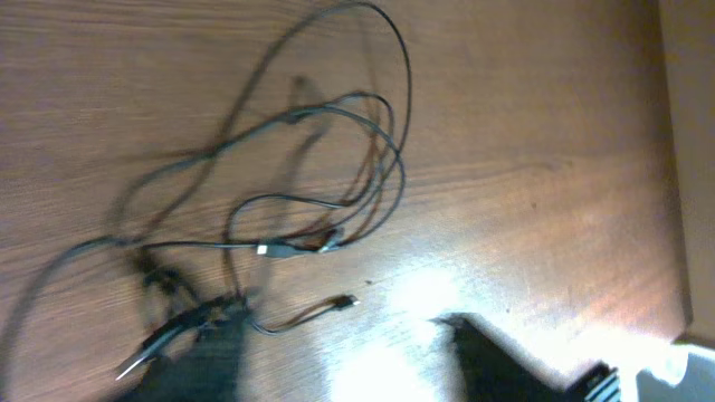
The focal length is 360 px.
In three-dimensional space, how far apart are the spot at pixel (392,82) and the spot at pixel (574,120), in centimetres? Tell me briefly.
~33.7 centimetres

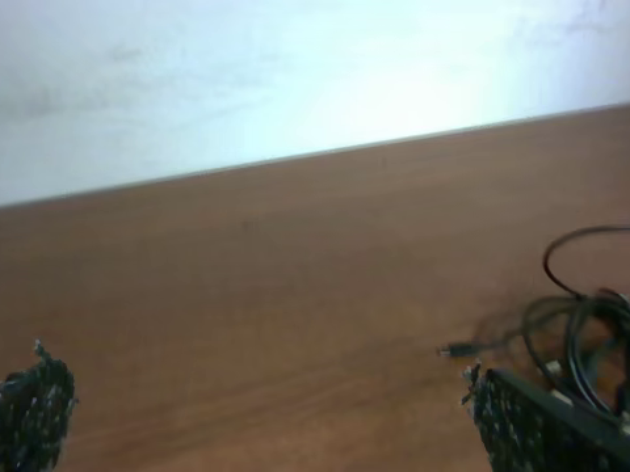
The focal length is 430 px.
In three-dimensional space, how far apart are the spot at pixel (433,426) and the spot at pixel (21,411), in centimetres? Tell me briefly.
~26.2 centimetres

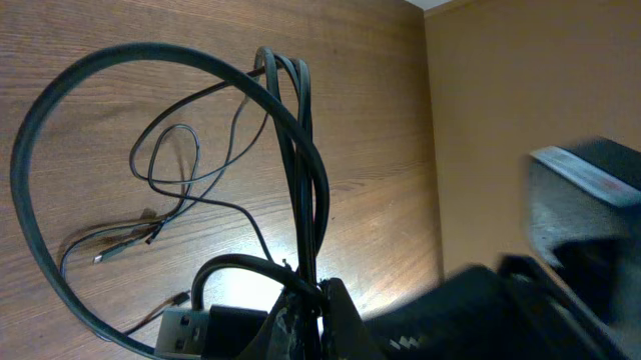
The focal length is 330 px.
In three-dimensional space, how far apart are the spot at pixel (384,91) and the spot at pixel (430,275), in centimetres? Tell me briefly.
~51.9 centimetres

